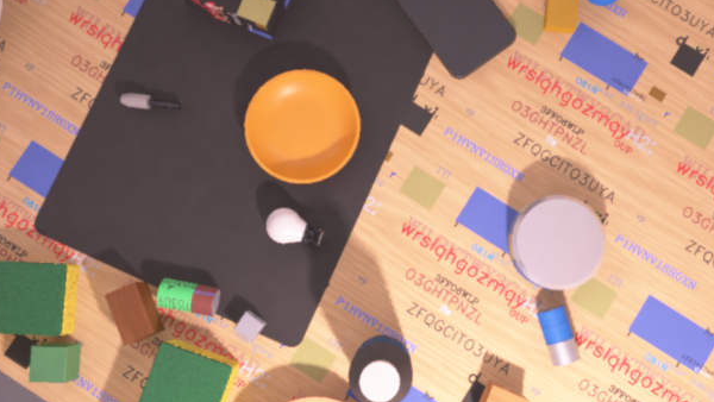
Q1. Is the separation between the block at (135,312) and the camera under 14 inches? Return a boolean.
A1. false

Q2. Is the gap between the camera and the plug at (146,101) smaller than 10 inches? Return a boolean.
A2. false

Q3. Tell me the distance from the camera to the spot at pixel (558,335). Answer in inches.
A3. 26.3

